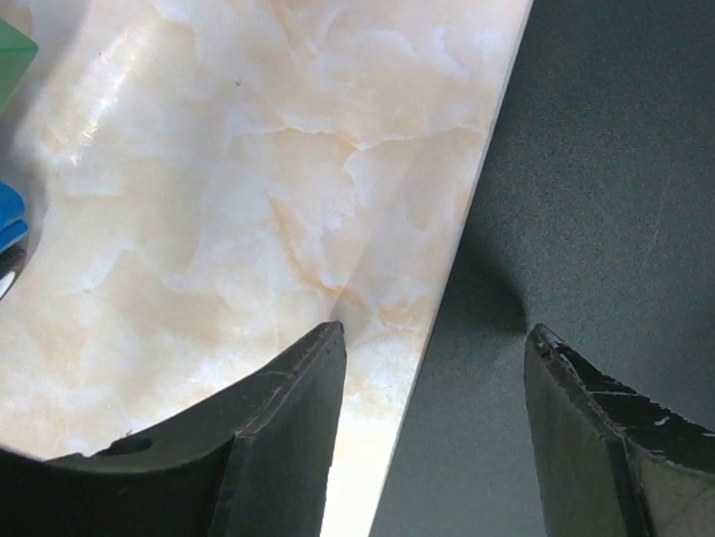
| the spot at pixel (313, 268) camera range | 14.6 cm. |
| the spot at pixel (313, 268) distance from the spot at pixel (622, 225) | 8.0 cm. |
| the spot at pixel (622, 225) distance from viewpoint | 14.3 cm. |
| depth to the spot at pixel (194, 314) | 15.0 cm. |
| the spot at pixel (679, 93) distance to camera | 13.0 cm. |
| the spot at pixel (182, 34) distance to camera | 12.6 cm. |
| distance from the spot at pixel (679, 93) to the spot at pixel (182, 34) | 11.4 cm. |
